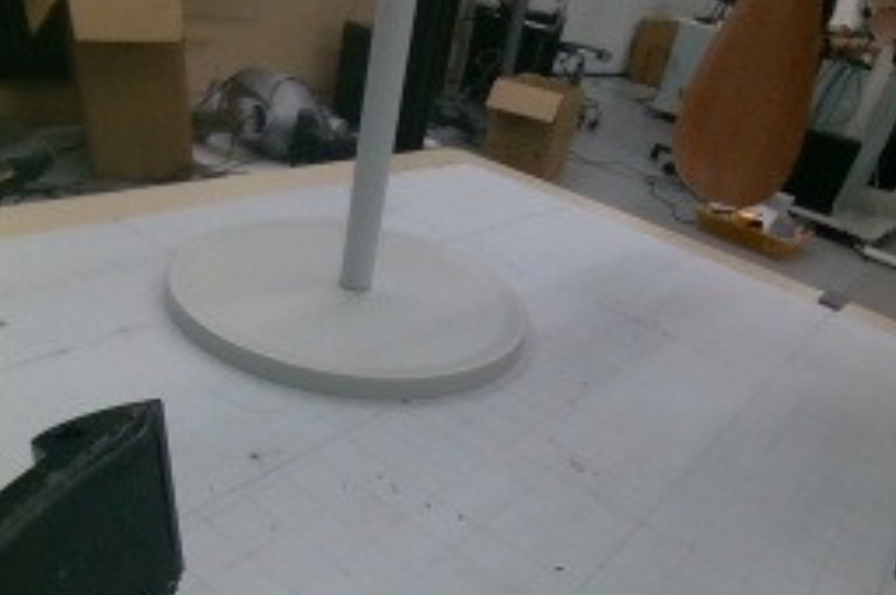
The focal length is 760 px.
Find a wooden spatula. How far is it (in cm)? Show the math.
Location: (747, 96)
Opposite edges: (698, 73), (811, 96)
Span in pixels = sqrt((811 - 698)^2 + (96 - 73)^2) = 115 px
Actual span: about 5.3 cm
Distance from the camera = focal length * actual span / span in pixels = 760 * 5.3 / 115 = 35.0 cm
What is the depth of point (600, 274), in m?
0.591
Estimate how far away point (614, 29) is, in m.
4.609
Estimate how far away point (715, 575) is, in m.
0.313
